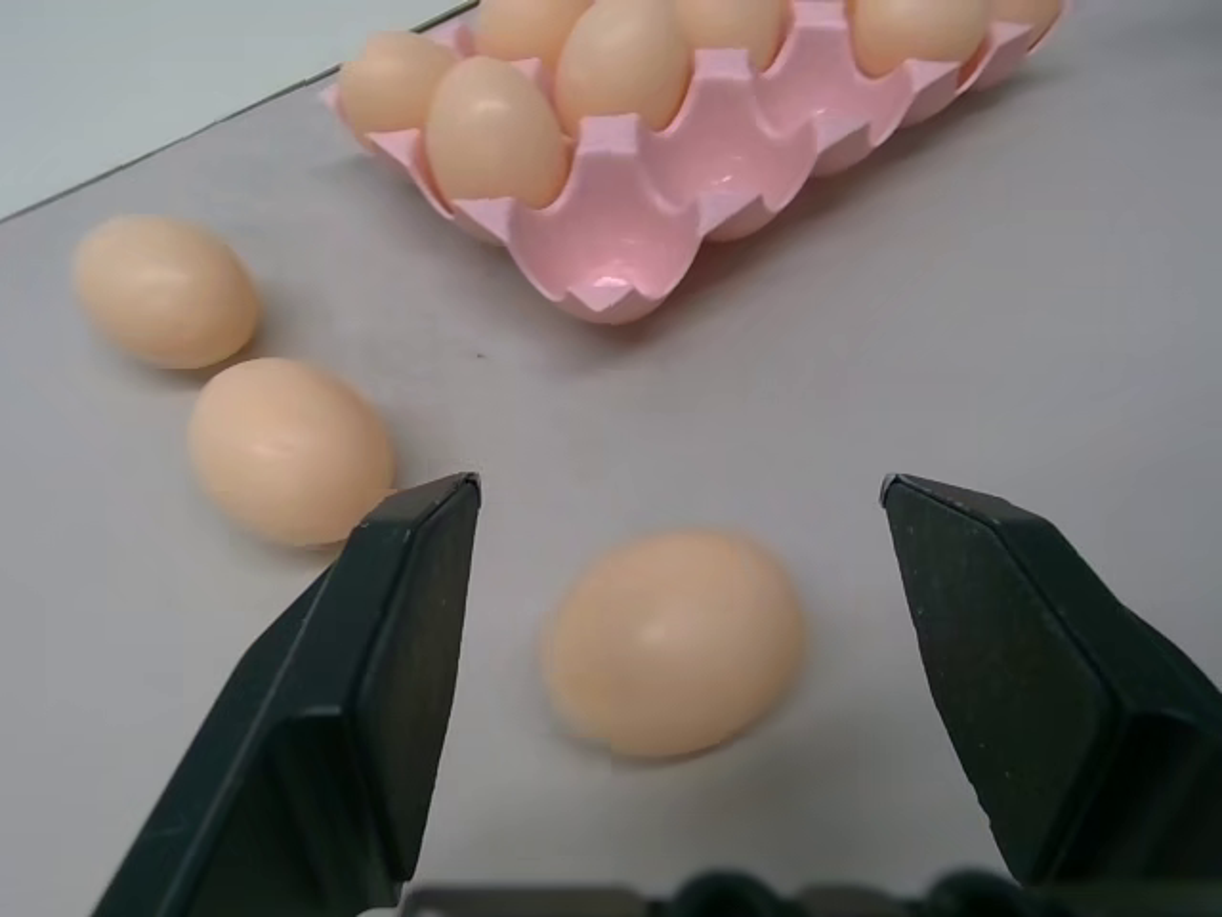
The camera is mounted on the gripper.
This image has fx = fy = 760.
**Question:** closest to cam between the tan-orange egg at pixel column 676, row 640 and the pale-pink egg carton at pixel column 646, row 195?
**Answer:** tan-orange egg

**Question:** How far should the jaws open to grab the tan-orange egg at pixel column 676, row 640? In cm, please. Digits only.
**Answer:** 4.8

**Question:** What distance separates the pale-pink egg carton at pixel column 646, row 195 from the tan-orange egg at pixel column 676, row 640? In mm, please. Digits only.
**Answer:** 122

